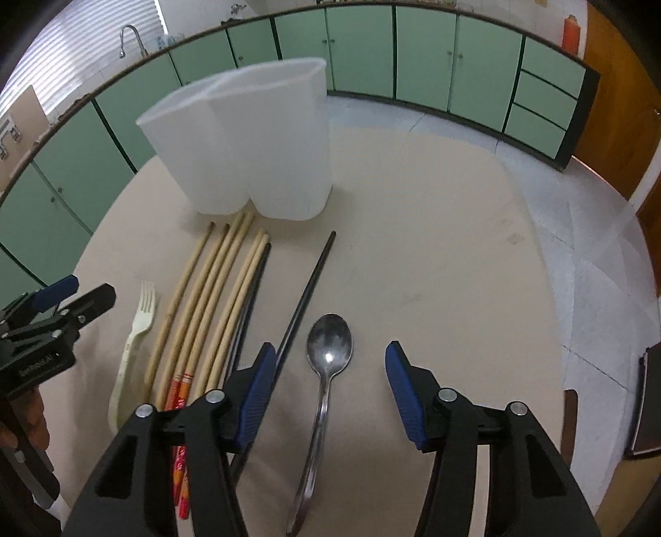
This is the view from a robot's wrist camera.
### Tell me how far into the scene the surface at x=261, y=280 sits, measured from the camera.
18.5 cm

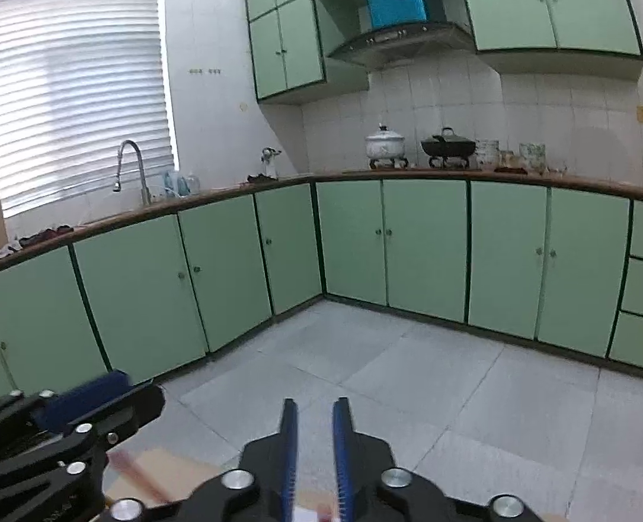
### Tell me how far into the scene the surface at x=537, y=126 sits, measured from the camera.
165.6 cm

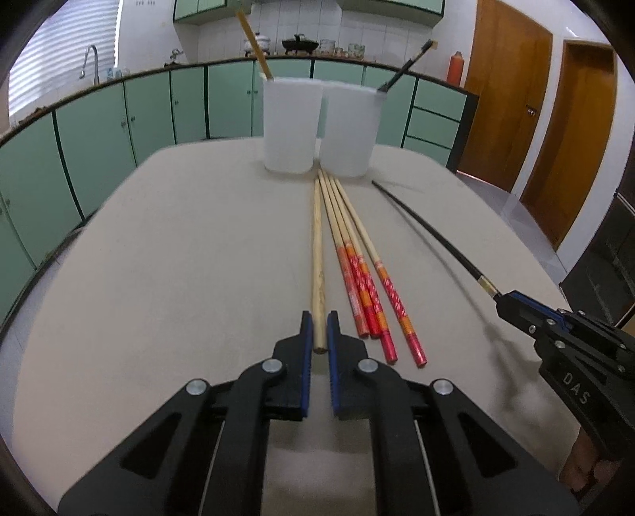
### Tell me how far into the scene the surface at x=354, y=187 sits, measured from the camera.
29.2 cm

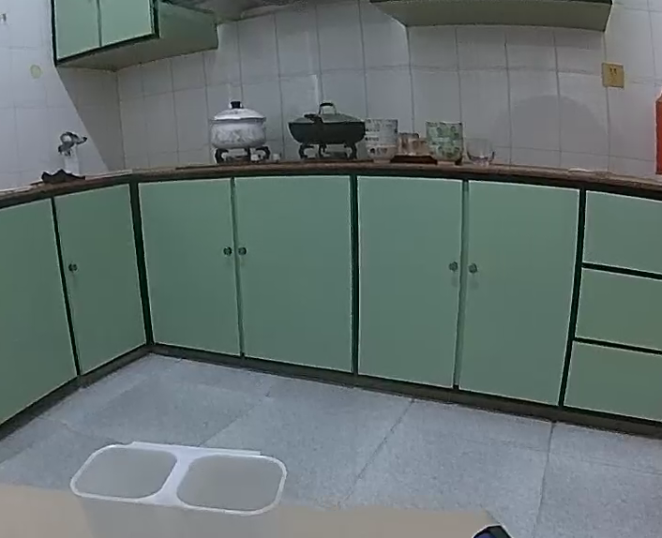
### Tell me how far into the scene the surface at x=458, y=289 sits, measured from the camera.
184.0 cm

